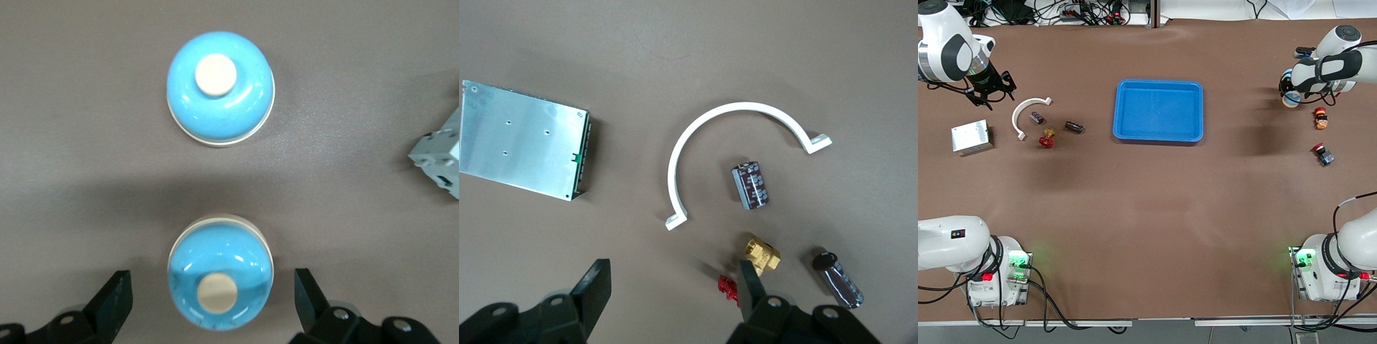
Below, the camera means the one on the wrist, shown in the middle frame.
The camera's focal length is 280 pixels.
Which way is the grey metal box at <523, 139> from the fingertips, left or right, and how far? left: 16.4 cm
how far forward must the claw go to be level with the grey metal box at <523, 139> 13.0 cm
